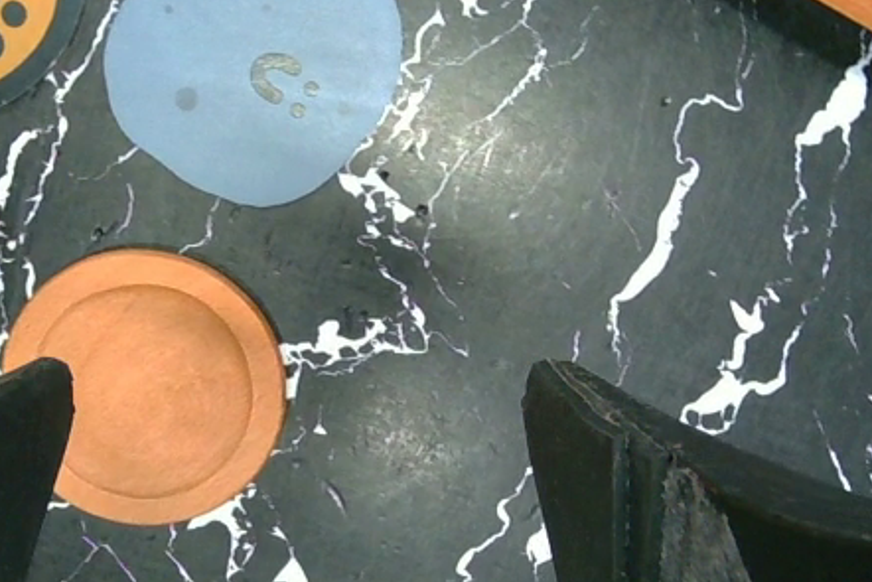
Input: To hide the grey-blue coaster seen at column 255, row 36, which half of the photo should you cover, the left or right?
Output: left
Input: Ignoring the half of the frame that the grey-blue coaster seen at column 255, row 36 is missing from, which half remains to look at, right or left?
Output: left
